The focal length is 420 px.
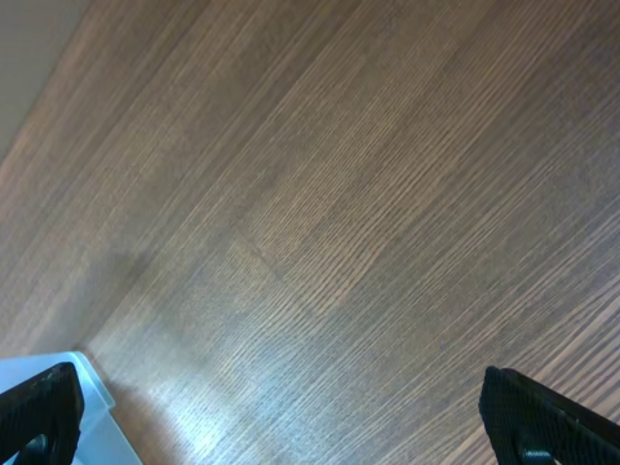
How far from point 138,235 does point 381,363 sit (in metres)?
0.24

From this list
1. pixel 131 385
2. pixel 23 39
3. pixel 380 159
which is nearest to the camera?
pixel 380 159

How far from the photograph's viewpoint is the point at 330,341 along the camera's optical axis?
1.013 ft

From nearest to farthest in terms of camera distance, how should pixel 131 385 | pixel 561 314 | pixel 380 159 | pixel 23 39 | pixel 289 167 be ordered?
pixel 561 314, pixel 380 159, pixel 289 167, pixel 131 385, pixel 23 39

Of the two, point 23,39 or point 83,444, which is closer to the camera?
point 83,444

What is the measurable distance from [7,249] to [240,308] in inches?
11.37

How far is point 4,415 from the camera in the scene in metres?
0.07

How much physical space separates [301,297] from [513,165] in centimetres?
17.1

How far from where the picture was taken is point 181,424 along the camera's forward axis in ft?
1.14

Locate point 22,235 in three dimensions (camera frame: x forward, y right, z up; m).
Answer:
(0.425, -0.303, -0.003)

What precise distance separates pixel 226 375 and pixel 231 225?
121mm

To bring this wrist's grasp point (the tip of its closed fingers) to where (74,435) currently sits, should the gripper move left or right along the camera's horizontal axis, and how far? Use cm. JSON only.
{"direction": "left", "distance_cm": 4.8}

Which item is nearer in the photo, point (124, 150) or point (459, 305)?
point (459, 305)

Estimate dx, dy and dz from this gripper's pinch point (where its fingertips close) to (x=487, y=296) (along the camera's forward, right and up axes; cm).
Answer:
(18.2, 11.9, -0.7)

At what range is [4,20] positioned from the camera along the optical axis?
1.215ft

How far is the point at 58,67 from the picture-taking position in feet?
1.38

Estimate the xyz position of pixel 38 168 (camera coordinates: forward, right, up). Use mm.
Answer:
(423, -284, 67)

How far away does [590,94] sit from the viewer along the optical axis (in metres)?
0.26

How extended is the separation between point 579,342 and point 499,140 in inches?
5.31

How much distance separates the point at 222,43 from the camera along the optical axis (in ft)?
1.17

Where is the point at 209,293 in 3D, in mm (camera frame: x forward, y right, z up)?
(345, -83, -51)

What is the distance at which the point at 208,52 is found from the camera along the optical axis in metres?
0.36

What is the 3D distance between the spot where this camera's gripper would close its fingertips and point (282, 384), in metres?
0.24

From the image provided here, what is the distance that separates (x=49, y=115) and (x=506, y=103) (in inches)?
16.78

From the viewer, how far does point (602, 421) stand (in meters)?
0.07

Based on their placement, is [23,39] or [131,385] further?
[23,39]

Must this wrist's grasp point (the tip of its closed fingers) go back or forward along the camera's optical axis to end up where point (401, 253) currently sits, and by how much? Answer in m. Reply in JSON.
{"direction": "forward", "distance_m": 0.201}
